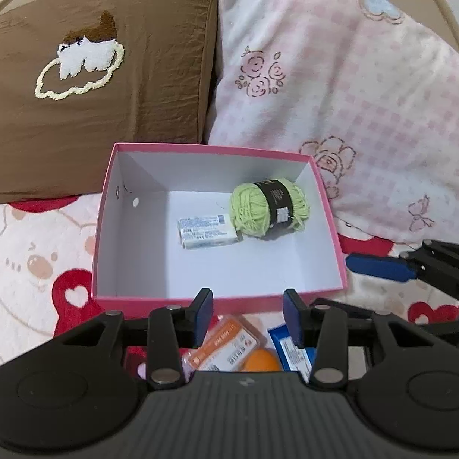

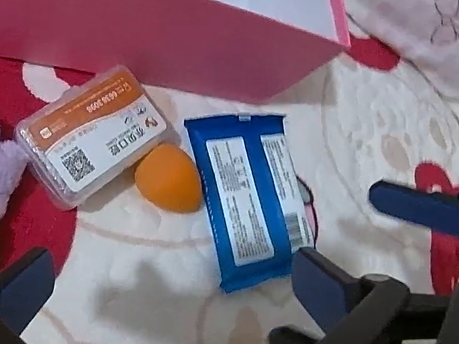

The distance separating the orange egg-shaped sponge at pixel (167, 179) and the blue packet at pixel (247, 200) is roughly 2.5 inches.
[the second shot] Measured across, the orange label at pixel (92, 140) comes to 2.3 inches.
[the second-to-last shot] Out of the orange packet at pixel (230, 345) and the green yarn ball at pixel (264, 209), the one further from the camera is the green yarn ball.
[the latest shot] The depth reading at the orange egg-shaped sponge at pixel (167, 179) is 11.0 inches.
